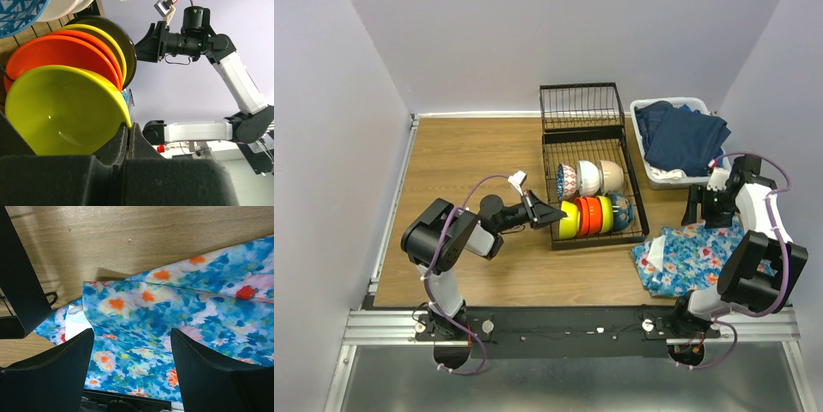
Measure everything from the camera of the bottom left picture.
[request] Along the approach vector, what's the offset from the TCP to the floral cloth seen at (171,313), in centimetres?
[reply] Roughly 4.8 cm ahead of the tips.
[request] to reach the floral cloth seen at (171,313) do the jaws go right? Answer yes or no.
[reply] Yes.
